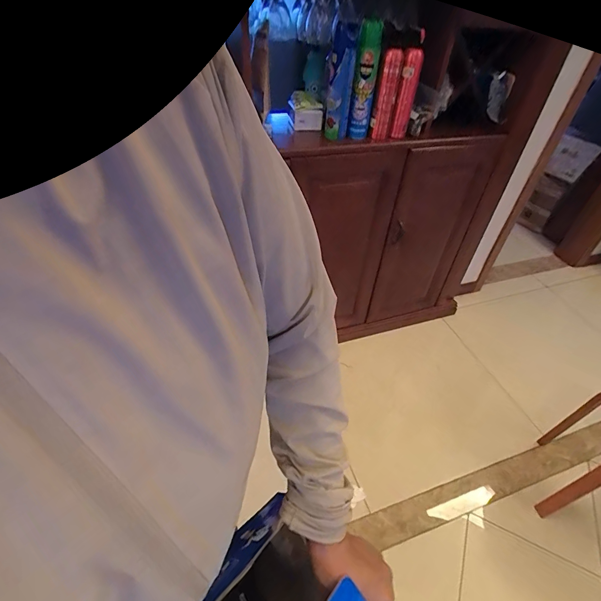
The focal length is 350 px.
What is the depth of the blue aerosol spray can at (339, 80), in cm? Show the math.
Endpoints: (347, 22), (332, 140)
Real span ≈ 32.6 cm
Apparent span = √((347 - 332)² + (140 - 22)²) = 119 px
Distance from the camera = focal length · real span / apparent span = 350 · 32.6 / 119 = 95.9 cm
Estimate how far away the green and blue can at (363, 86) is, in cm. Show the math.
Endpoints: (373, 17), (356, 140)
Real span ≈ 34.3 cm
Apparent span = √((373 - 356)² + (140 - 17)²) = 124 px
Distance from the camera = focal length · real span / apparent span = 350 · 34.3 / 124 = 96.8 cm
